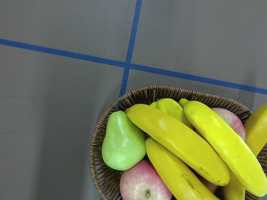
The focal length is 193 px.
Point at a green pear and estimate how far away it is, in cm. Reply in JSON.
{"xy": [123, 141], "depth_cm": 28.4}
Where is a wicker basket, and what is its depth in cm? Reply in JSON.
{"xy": [102, 177], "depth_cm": 32.1}
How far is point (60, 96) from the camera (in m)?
0.352
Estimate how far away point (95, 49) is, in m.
0.356
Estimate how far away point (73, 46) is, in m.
0.354
